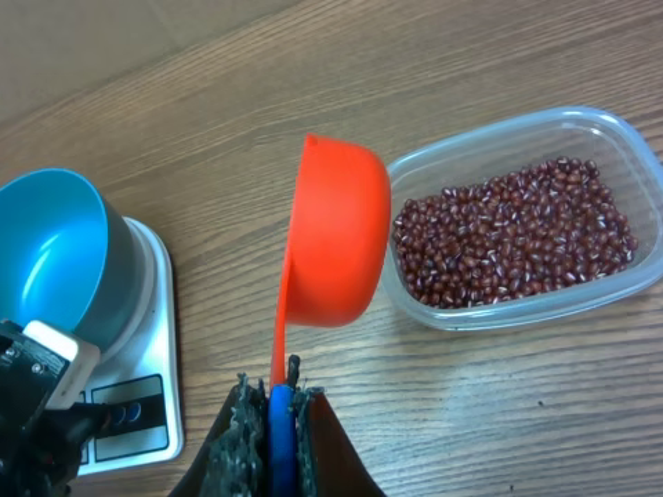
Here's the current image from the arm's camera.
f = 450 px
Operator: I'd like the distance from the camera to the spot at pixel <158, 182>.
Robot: 44.1 centimeters
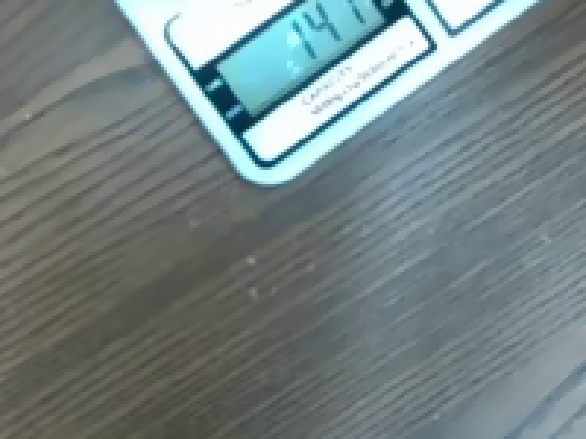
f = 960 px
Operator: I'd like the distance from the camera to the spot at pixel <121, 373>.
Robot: 32.3 centimeters
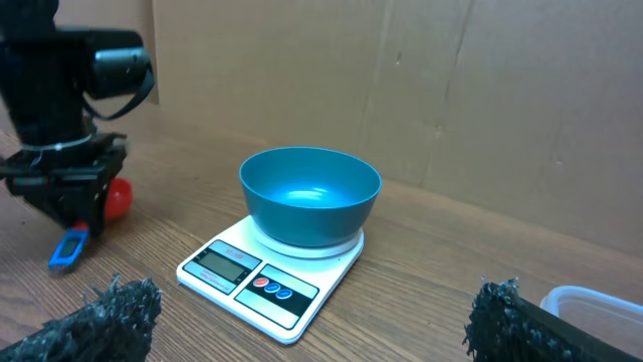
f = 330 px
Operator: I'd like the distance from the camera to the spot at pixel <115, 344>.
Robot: 7.7 centimeters
